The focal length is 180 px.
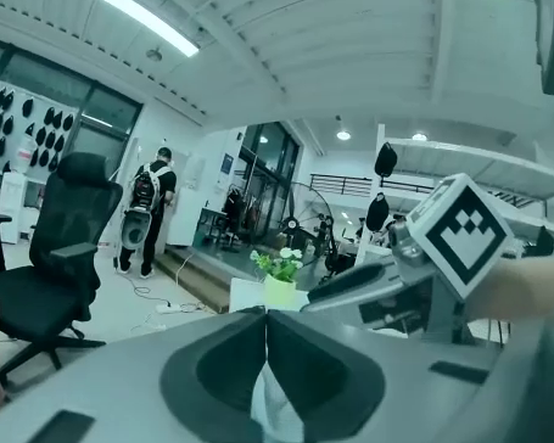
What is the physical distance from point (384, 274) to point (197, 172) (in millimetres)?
3658

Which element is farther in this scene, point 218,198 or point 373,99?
point 218,198

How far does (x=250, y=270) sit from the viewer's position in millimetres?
2767

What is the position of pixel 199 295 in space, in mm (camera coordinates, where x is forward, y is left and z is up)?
(1839, 850, -816)

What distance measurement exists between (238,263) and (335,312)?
2976 mm

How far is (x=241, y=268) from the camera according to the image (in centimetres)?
278.4

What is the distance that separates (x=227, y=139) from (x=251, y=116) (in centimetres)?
142.4

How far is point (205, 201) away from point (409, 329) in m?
3.919

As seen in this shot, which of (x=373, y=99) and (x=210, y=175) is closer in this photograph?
(x=373, y=99)

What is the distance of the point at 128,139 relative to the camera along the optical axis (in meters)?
2.415

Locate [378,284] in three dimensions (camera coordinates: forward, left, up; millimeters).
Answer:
(156, -94, -58)

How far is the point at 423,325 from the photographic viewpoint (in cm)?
13.4

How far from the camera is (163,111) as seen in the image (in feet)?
8.619

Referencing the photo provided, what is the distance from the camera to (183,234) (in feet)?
9.781

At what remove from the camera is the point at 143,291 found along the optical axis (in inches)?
60.62

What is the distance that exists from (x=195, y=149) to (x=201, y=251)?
6.632ft

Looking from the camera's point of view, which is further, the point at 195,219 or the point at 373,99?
the point at 195,219

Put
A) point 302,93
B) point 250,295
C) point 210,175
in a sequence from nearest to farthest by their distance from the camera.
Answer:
point 250,295
point 302,93
point 210,175

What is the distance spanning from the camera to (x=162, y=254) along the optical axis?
2.621 meters

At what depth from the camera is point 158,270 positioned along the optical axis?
216.7 cm

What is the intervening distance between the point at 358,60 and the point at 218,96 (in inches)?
86.55

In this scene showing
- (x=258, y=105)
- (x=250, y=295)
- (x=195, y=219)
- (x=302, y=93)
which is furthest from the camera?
(x=195, y=219)

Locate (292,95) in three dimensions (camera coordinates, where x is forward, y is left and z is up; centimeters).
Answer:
(234.5, -24.7, 180.8)
